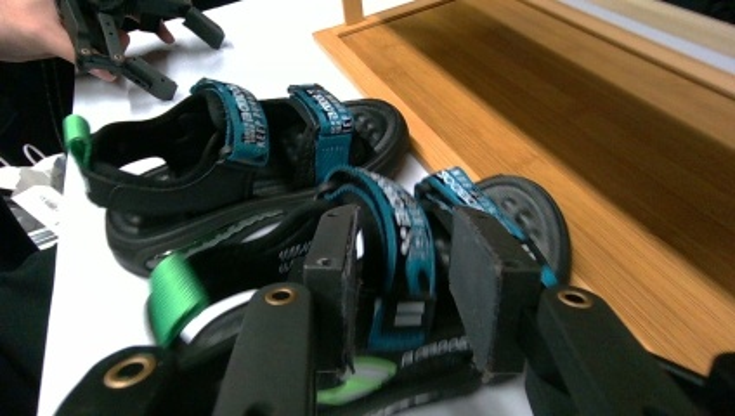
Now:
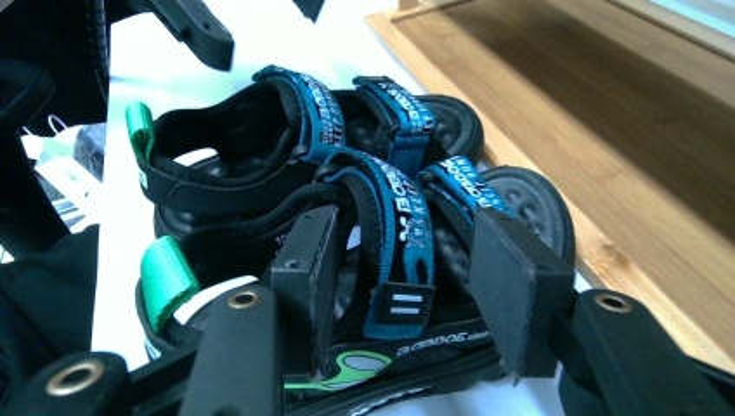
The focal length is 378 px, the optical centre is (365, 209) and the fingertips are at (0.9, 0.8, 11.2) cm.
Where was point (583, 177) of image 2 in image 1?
[502, 165]
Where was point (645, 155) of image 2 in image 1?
[559, 142]
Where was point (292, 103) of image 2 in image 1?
[217, 109]
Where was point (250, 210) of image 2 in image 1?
[192, 209]
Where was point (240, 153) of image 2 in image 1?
[186, 161]
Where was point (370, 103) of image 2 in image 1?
[298, 108]
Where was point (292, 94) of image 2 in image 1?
[218, 102]
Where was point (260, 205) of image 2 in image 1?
[201, 204]
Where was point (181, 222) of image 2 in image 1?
[128, 225]
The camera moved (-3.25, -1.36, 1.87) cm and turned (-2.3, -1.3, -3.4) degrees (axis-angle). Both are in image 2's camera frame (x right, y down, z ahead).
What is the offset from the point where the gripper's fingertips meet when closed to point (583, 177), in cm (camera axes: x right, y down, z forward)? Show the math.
Same point in image 1: (502, 165)
Lens distortion: small
With the camera's turn undone = (502, 165) rotated by (2.3, 1.3, 3.4) degrees = (515, 158)
Shift in x = 515 - 583 = -68 px
Pixels from centre = 515 - 365 = 150 px
Depth = (focal length * move right - pixels from centre * move ahead) / shift = (378 * (-3.25) - 150 * 1.87) / (-68) = (-1228.5 - 280.5) / (-68) = -1509 / (-68) = 22.2 cm
Right of the camera = (x - centre x) * depth / focal length = (583 - 365) * 22.2 / 378 = 12.8 cm
Down from the camera = (y - centre y) * depth / focal length = (177 - 209) * 22.2 / 378 = -1.9 cm
Offset = (right, down, depth) - fingertips = (12.8, -1.9, 22.2) - (0.9, 0.8, 11.2) = (11.9, -2.7, 11.0) cm
Is that point where the fingertips would close? no
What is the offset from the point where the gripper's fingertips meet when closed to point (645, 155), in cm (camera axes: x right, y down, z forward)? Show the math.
Same point in image 1: (559, 142)
Lens distortion: small
With the camera's turn undone = (559, 142) rotated by (2.3, 1.3, 3.4) degrees = (576, 137)
Shift in x = 576 - 645 = -69 px
Pixels from centre = 576 - 365 = 211 px
Depth = (focal length * move right - pixels from centre * move ahead) / shift = (378 * (-3.25) - 211 * 1.87) / (-69) = (-1228.5 - 394.57) / (-69) = -1623.07 / (-69) = 23.5 cm
Right of the camera ~ 17.6 cm
Down from the camera ~ -3.4 cm
Offset = (right, down, depth) - fingertips = (17.6, -3.4, 23.5) - (0.9, 0.8, 11.2) = (16.7, -4.2, 12.3) cm
Is that point where the fingertips would close? no
